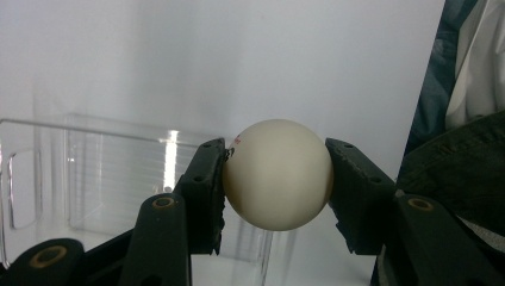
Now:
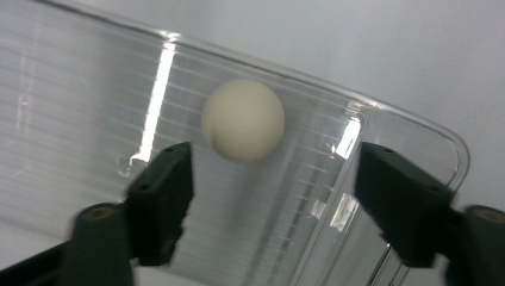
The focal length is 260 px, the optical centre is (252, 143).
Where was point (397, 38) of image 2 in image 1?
[286, 107]
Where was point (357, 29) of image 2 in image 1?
[265, 105]
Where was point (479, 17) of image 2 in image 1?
[322, 91]
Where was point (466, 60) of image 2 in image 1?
[323, 111]
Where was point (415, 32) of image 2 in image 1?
[294, 103]
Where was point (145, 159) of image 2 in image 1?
hidden
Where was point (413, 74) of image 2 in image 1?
[299, 122]
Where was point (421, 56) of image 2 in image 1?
[300, 113]
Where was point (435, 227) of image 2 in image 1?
on the gripper
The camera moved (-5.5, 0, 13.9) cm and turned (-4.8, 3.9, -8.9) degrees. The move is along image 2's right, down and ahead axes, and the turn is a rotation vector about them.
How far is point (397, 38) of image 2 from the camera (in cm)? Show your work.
Match in image 1: (286, 107)
Lens distortion: small
With the camera's turn undone = (286, 107) rotated by (4.8, -3.9, 8.9) degrees = (275, 89)
Disparity in x = 275 - 397 = -122 px
Pixels from centre = 275 - 252 = 23 px
Depth = (focal length * move right - pixels from centre * move ahead) / disparity = (260 * (-5.5) - 23 * 13.9) / (-122) = (-1430 - 319.7) / (-122) = -1749.7 / (-122) = 14.3 cm
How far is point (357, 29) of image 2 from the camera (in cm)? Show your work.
Match in image 1: (265, 105)
Lens distortion: small
With the camera's turn undone = (265, 105) rotated by (4.8, -3.9, 8.9) degrees = (255, 84)
Disparity in x = 255 - 357 = -102 px
Pixels from centre = 255 - 252 = 3 px
Depth = (focal length * move right - pixels from centre * move ahead) / disparity = (260 * (-5.5) - 3 * 13.9) / (-102) = (-1430 - 41.7) / (-102) = -1471.7 / (-102) = 14.4 cm
